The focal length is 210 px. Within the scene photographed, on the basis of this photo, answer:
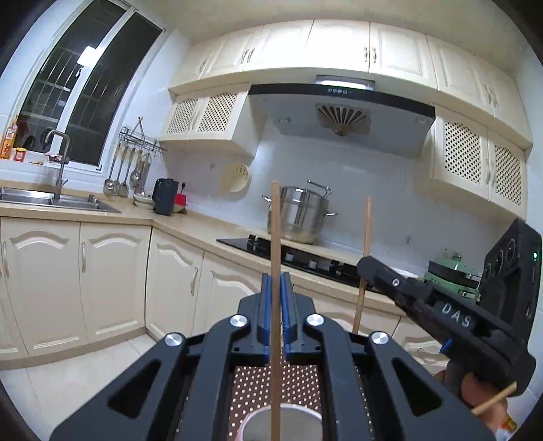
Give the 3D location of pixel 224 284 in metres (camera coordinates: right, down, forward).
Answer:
(-0.194, 0.231, 0.799)

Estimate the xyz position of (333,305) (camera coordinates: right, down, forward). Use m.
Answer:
(0.201, 0.261, 0.644)

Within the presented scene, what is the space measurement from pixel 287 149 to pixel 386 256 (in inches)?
36.44

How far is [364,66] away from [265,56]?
1.926 feet

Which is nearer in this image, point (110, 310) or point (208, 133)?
point (110, 310)

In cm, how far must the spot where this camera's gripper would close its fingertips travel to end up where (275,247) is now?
2.2

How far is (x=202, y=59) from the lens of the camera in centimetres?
114.6

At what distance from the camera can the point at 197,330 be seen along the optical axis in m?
0.861

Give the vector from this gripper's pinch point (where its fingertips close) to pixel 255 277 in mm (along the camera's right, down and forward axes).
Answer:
(-64, 151, 621)

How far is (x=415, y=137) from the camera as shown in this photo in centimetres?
78.3

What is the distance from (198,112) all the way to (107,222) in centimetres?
97.0

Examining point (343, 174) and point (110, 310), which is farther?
point (343, 174)

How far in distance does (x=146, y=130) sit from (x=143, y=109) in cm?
17.3

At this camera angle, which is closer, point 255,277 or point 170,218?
point 255,277

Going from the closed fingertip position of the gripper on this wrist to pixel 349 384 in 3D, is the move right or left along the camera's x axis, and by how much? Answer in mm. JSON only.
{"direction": "right", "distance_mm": 23}

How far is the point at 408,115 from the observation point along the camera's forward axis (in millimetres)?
639

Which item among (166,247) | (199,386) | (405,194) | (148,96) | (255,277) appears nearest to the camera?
(199,386)

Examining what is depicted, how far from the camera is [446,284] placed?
0.614 m

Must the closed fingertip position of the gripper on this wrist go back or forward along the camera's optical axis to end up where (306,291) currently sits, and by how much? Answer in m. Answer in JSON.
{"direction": "forward", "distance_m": 0.548}

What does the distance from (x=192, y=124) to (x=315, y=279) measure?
128.2cm

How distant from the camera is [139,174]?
1.320m

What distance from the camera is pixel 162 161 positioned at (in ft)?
4.950

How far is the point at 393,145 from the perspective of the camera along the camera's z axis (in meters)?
0.981

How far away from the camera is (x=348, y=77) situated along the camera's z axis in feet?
2.685

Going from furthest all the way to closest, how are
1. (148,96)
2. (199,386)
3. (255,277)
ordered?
(148,96) → (255,277) → (199,386)

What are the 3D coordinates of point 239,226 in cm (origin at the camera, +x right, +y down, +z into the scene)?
(-23.7, -0.7, 144.0)

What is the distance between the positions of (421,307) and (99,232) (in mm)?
1054
